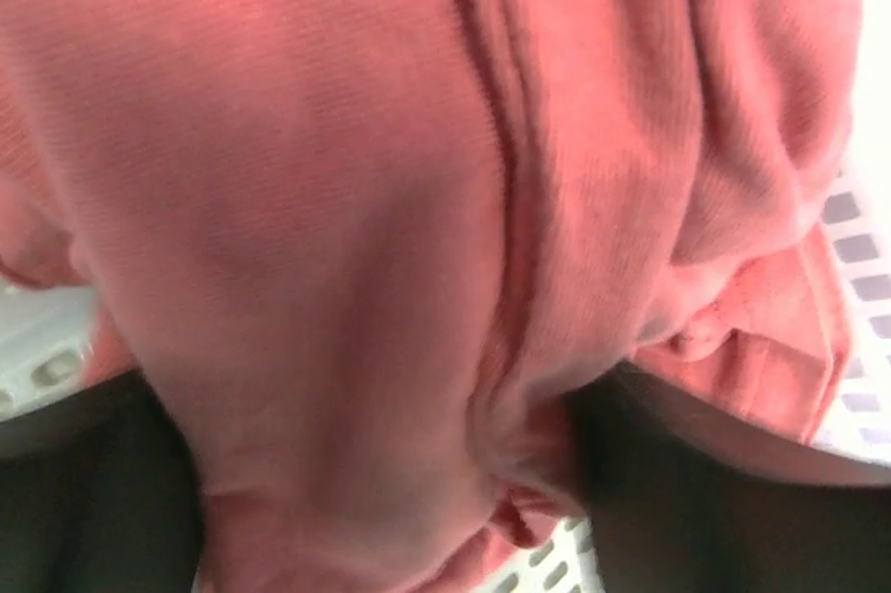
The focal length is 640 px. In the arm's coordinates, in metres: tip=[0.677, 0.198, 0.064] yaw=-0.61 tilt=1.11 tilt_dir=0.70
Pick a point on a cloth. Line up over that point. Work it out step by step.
Cloth: pixel (404, 145)
Where the gripper would land: (403, 328)
Gap right in the picture ≈ -0.033 m
Gap up in the picture ≈ 0.019 m
Picture right, in the arm's axes = (cos(yaw), sin(yaw)) = (cos(-0.61), sin(-0.61)) = (0.820, -0.573)
Picture up, in the arm's axes = (-sin(yaw), cos(yaw)) = (0.573, 0.820)
Move = gap right × picture right + gap up × picture up = -0.033 × (0.820, -0.573) + 0.019 × (0.573, 0.820) = (-0.016, 0.034) m
New position = tip + move = (0.677, 0.198) + (-0.016, 0.034) = (0.661, 0.232) m
Length of the move = √((-0.016)² + 0.034²) = 0.038 m
Already lined up (within 0.02 m)? 0.038 ≥ 0.02, so no
